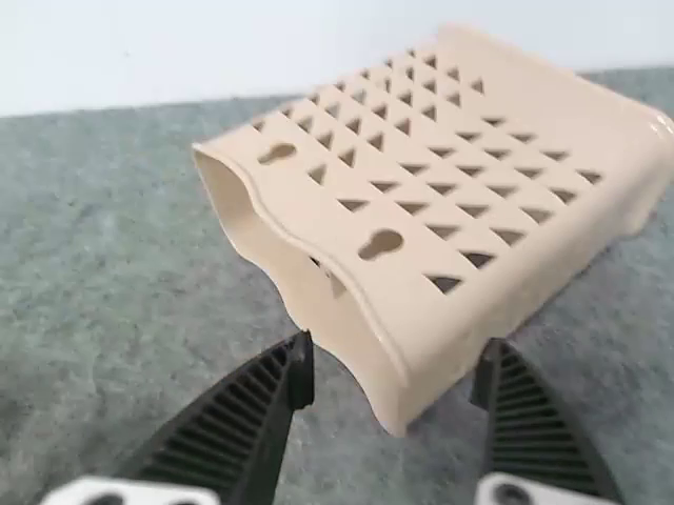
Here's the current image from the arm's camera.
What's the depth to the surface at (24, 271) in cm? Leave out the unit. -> 26.9
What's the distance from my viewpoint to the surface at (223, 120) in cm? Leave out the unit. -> 34.2
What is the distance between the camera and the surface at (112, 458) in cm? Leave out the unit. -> 20.2
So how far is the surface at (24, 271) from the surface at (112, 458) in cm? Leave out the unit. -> 12.8
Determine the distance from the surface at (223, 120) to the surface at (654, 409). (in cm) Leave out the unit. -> 29.9
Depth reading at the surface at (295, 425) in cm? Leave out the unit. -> 20.1
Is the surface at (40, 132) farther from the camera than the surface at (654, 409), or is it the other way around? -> surface at (40, 132)
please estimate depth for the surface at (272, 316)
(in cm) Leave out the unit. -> 23.2
